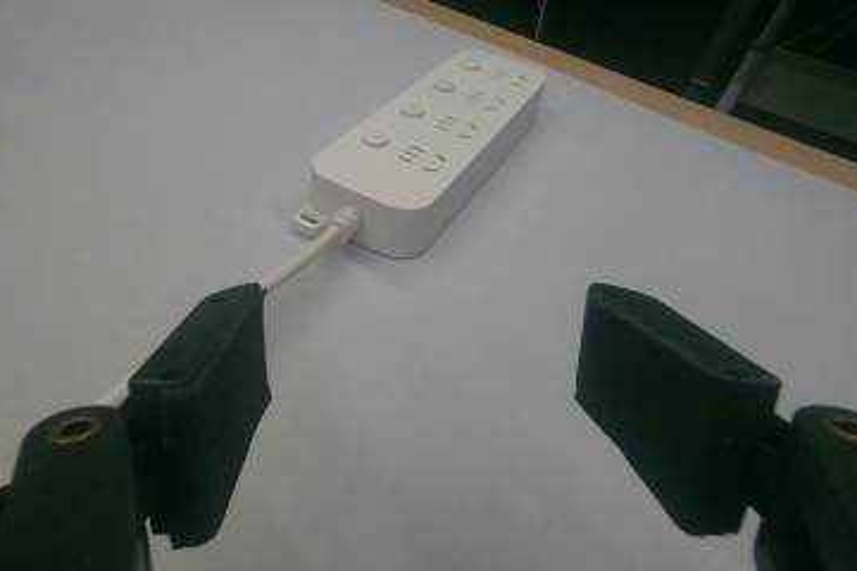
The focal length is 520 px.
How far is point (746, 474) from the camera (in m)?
0.070
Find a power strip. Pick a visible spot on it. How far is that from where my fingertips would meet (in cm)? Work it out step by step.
Where the fingertips would meet: at (406, 315), depth ≈ 11.2 cm
Power strip: at (403, 170), depth ≈ 25.9 cm
Forward = object depth - fingertip depth = 25.9 - 11.2 = 14.7 cm
Right of the fingertips ≈ 1.0 cm
Down from the fingertips ≈ -6.4 cm
Distance = sqrt(forward^2 + right^2 + down^2) = sqrt(14.7^2 + 1.0^2 + (-6.4)^2) = 16.1 cm
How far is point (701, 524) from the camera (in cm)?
7.3
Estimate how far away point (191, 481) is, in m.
0.067
